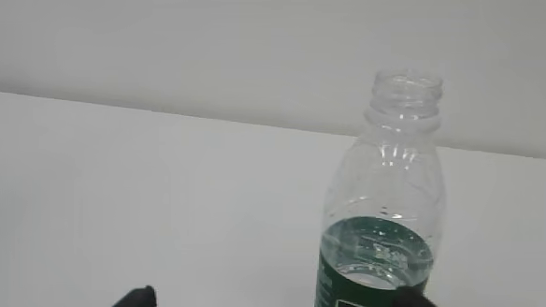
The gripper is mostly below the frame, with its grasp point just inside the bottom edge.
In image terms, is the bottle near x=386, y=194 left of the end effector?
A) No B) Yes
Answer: A
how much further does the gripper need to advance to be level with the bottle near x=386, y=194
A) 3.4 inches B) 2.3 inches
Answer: A
